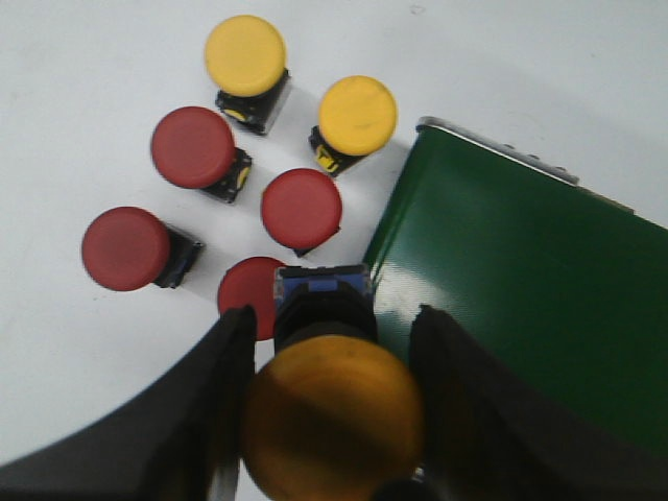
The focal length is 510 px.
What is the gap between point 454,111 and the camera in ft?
1.054

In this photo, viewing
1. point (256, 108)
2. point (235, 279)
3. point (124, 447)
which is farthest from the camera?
point (256, 108)

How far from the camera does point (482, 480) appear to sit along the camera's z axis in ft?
0.261

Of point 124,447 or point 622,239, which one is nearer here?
point 124,447

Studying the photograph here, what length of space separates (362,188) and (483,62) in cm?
11.1

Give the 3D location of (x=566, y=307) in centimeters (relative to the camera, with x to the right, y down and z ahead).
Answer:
(11.0, 3.8, 24.6)

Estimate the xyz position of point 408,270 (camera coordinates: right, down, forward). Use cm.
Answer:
(3.5, 2.1, 24.3)

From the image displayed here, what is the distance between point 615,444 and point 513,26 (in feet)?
1.023

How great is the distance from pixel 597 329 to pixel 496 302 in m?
0.050

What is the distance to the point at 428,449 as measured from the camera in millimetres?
107

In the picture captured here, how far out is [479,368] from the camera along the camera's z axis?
0.092m

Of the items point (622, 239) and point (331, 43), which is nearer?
point (622, 239)

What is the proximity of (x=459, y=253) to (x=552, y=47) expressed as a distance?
0.170m

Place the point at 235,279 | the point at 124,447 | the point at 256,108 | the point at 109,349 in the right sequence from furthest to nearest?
the point at 109,349, the point at 256,108, the point at 235,279, the point at 124,447

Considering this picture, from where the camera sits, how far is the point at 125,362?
0.990 feet

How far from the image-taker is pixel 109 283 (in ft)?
0.758

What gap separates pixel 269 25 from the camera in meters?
0.243

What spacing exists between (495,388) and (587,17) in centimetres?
32.3

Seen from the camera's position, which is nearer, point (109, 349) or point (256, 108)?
point (256, 108)

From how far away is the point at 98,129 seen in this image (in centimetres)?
30.9

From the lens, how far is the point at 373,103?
0.242 meters

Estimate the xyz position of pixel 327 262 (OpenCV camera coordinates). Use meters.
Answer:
(-0.005, 0.021, 0.312)

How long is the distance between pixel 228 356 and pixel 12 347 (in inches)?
10.30
